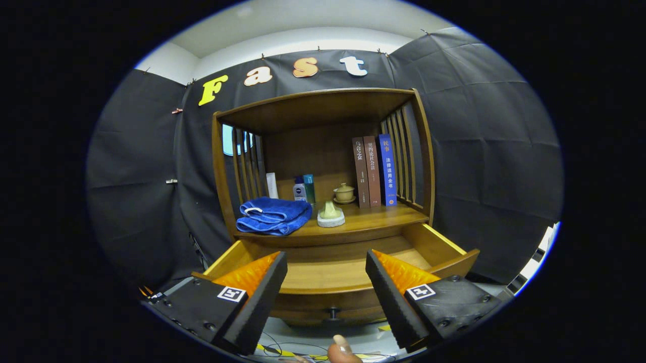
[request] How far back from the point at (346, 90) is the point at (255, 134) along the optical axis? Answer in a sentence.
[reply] The difference in camera distance, the point at (255, 134) minus the point at (346, 90), is 30.8 centimetres.
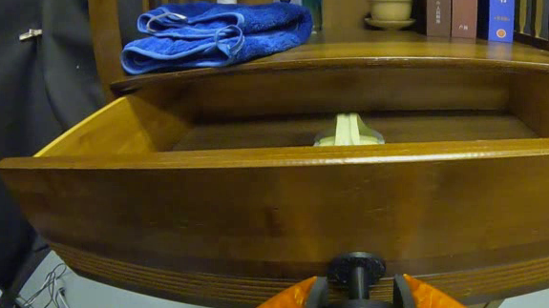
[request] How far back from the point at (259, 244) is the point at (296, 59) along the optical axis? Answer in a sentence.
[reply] The difference in camera distance, the point at (296, 59) minus the point at (259, 244), is 11.6 centimetres.
